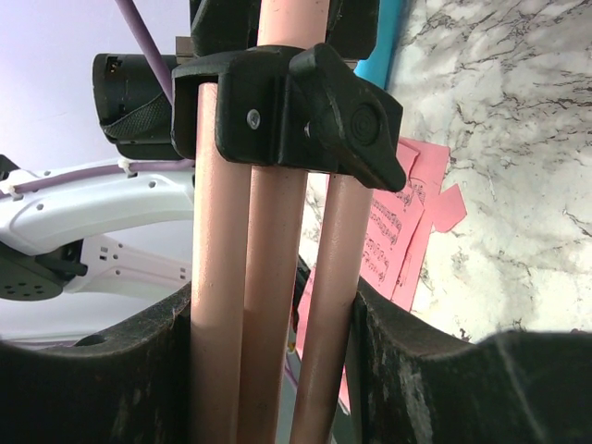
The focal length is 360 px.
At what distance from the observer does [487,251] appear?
234 millimetres

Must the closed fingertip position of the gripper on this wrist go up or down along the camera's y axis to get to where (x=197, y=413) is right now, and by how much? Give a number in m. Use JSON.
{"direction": "down", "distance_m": 0.027}

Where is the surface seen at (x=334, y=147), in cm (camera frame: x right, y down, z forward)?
(0.8, -1.7, 8.1)

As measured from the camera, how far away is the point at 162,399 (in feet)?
0.23

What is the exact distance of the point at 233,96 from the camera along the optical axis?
0.08 metres

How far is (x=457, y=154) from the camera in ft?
0.86

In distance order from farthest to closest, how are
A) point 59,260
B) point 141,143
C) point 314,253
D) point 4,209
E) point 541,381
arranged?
point 314,253 > point 59,260 > point 4,209 > point 141,143 > point 541,381

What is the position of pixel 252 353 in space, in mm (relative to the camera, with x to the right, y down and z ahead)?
(-13, 37, 103)

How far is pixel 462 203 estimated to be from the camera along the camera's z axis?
0.26 metres

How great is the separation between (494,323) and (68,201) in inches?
12.97

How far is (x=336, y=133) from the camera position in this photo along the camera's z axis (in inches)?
3.09

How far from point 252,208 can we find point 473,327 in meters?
0.21

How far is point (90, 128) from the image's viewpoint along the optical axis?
685mm

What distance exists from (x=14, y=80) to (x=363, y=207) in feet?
2.56

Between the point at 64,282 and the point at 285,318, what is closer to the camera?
the point at 285,318

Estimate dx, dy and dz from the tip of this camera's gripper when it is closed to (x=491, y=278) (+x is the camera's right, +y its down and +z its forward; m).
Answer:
(0.130, 0.015, 0.083)

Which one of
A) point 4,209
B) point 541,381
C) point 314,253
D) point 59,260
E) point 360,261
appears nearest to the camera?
point 541,381

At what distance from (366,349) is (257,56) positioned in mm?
72

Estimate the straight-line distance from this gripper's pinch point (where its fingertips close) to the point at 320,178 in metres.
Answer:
0.37

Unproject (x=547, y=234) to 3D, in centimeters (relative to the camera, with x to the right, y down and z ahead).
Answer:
(13.6, 0.5, 19.7)

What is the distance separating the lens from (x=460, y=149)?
25.8 cm

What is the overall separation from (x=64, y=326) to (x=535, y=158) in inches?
36.08

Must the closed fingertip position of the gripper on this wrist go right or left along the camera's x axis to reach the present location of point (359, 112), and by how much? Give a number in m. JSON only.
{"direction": "right", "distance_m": 0.020}

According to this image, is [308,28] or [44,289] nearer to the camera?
[308,28]

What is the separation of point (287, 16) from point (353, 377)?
3.92 inches

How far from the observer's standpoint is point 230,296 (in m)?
0.09
